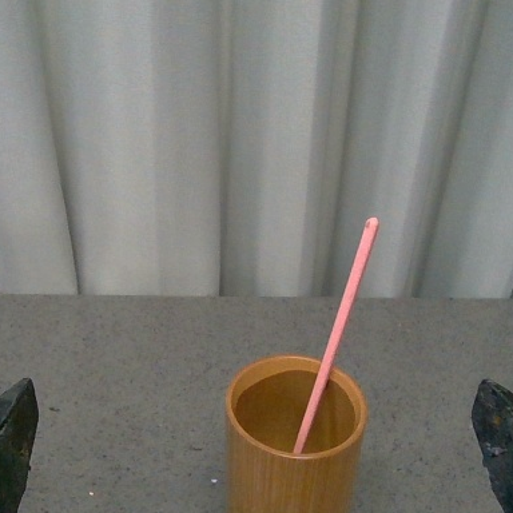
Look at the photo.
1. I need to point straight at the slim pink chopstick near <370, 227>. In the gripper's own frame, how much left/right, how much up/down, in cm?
Move 8 cm right and 5 cm down.
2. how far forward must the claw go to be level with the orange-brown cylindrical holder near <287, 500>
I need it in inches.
4 in along the approach axis.
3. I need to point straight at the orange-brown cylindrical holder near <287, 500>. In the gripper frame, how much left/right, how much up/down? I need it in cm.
You'd move 4 cm right and 18 cm down.
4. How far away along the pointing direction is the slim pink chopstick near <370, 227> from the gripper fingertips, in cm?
About 18 cm along the axis.
